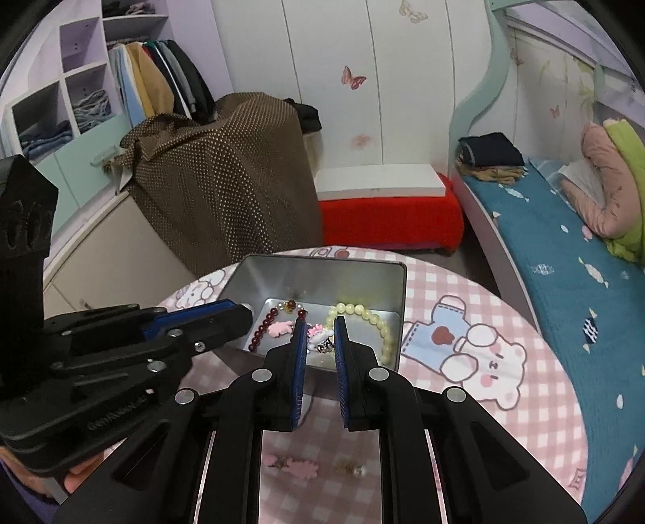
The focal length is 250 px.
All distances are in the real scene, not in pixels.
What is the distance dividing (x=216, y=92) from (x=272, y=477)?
4.890 ft

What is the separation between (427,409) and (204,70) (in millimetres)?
1522

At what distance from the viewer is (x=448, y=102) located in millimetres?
944

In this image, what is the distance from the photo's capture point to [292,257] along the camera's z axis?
21.4 centimetres

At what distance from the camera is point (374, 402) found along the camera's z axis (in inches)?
2.75

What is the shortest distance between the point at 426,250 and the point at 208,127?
117.7 centimetres

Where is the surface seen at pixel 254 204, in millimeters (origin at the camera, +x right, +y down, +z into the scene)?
(-176, -179, 666)

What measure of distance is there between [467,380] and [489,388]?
2.3 cm

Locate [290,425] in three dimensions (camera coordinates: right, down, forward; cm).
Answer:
(-0.8, 4.9, 6.6)

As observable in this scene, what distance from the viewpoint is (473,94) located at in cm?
85.3

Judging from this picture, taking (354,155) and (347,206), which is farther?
(354,155)

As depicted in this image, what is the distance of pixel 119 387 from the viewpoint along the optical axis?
5.5 centimetres

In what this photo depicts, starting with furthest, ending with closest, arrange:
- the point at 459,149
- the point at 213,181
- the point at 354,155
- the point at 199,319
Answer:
1. the point at 354,155
2. the point at 459,149
3. the point at 213,181
4. the point at 199,319

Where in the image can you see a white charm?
(321, 335)

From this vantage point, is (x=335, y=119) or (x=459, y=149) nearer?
(x=459, y=149)

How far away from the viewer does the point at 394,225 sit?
1.126 m

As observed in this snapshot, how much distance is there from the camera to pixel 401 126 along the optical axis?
43.66 inches

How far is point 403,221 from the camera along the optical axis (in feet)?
3.626
